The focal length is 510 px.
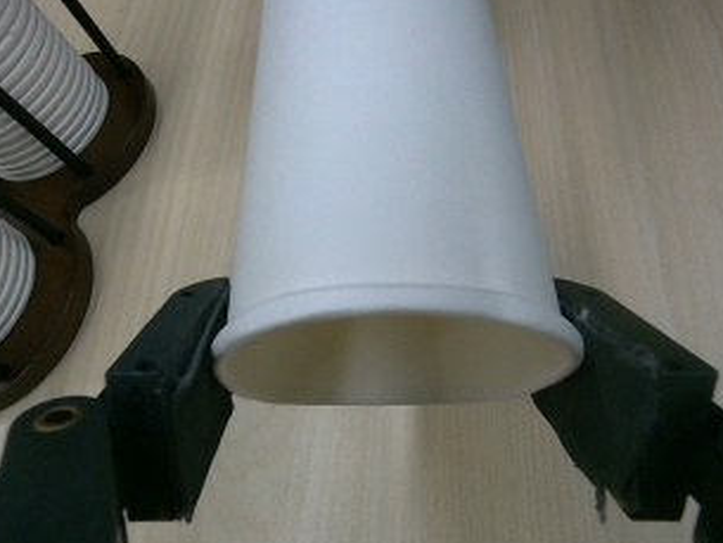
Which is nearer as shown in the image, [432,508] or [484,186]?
[484,186]

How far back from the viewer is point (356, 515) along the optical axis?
16.5 cm

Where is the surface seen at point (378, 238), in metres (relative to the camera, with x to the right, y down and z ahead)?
(0.002, -0.004, 0.061)

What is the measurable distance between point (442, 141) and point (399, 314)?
0.03m

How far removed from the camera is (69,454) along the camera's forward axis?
0.06 metres

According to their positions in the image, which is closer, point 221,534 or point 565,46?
point 221,534

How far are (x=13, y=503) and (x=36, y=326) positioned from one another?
0.634 feet

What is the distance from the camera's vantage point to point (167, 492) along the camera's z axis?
0.07 metres

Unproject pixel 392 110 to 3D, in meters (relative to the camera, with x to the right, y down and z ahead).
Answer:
(0.004, -0.022, 0.069)

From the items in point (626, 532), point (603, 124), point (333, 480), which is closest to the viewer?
point (626, 532)

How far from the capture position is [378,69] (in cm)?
7.2

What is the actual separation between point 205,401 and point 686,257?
171 mm

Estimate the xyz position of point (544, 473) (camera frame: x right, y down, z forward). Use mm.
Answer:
(56, 62, 159)

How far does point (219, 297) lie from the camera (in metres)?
0.08

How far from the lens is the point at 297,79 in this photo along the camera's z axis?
0.07m

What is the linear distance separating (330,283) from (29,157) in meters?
0.24

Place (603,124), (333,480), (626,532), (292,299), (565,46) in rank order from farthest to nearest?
(565,46) → (603,124) → (333,480) → (626,532) → (292,299)

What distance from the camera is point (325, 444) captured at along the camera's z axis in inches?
6.94

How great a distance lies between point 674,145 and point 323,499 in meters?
0.18

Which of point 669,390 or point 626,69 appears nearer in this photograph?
point 669,390

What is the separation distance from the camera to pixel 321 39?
7.6 cm

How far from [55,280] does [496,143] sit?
0.705ft

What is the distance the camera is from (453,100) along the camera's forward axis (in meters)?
0.07
